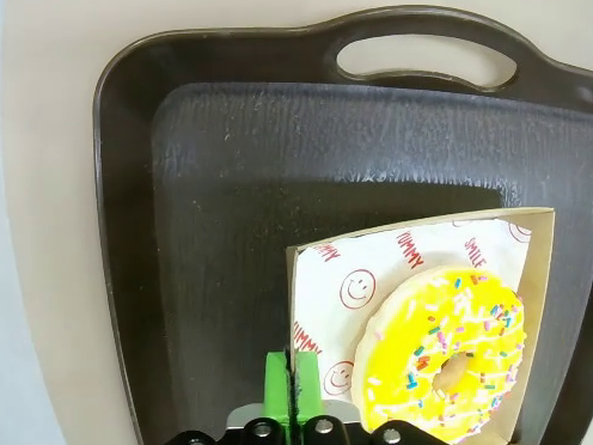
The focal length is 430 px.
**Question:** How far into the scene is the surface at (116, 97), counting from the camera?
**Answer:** 17.7 centimeters

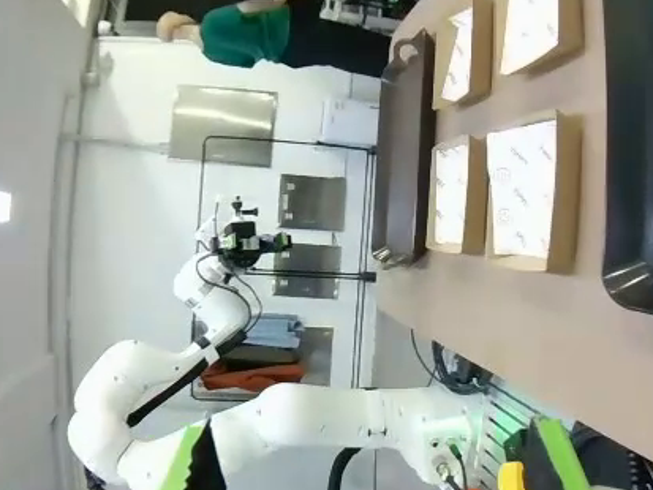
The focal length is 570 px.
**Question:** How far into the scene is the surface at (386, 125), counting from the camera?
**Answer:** 112.8 centimeters

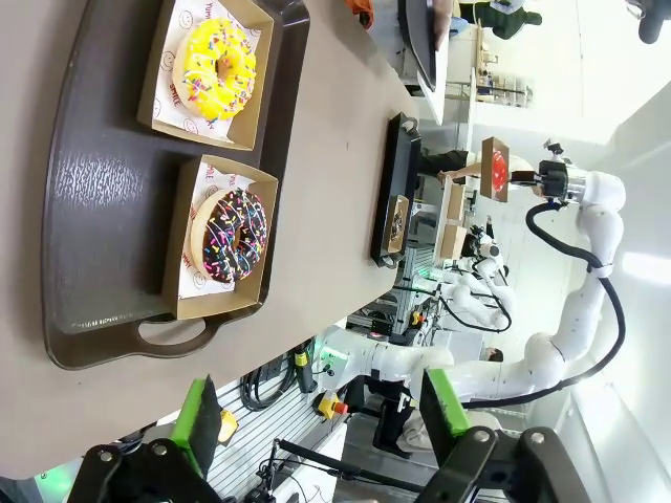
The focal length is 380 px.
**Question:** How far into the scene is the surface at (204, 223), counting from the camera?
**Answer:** 32.8 centimeters

